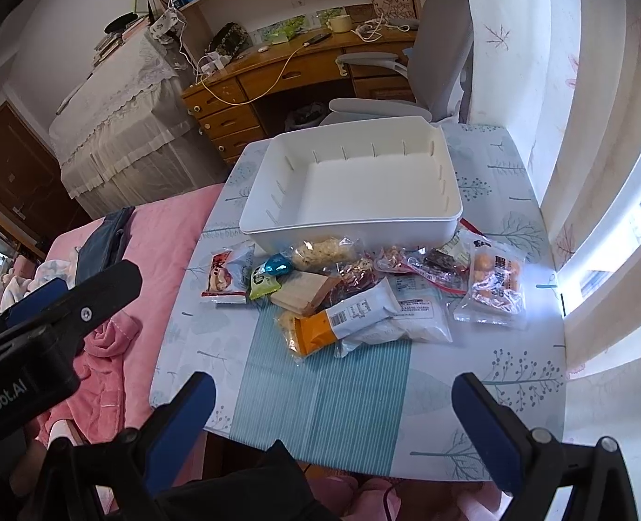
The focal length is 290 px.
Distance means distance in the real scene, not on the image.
measured distance pixel x=225, y=166 to pixel x=127, y=223: 82.0 cm
camera depth of pixel x=199, y=125: 141.2 cm
shallower of pixel x=127, y=223 and pixel x=226, y=435: pixel x=226, y=435
